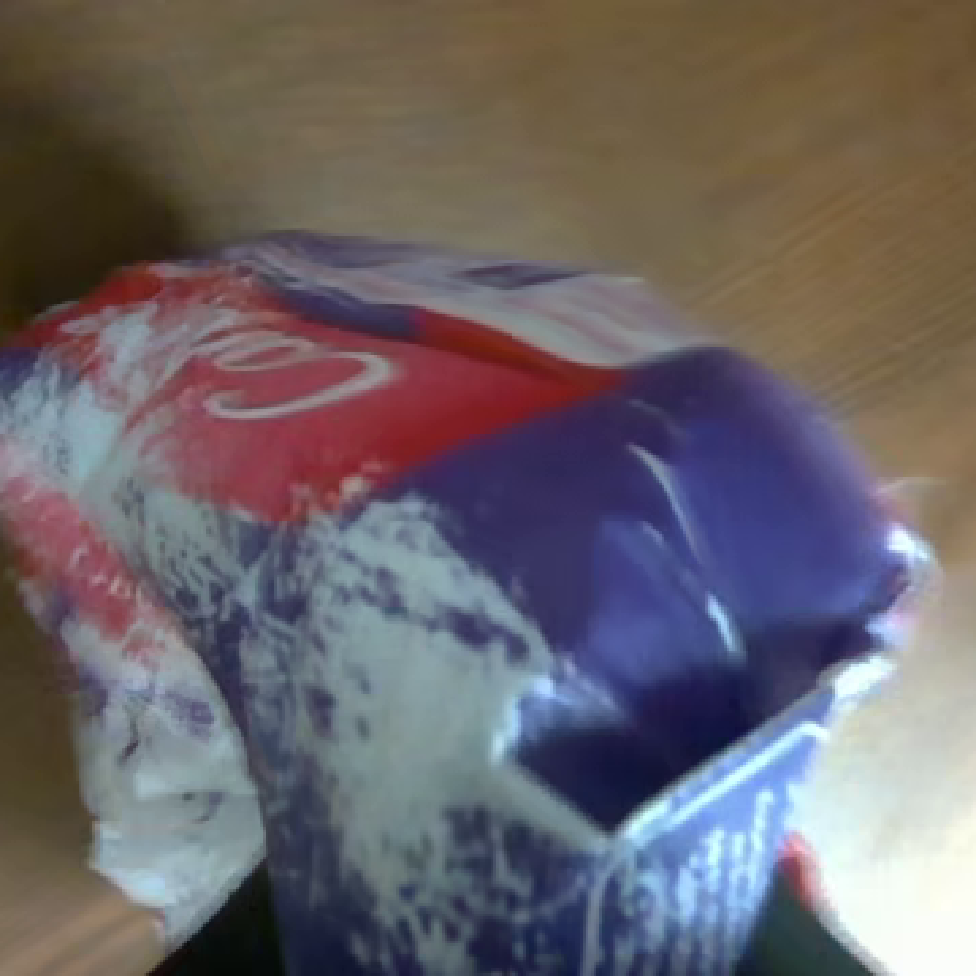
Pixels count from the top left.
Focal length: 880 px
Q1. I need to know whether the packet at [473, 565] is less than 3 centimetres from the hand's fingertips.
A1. no

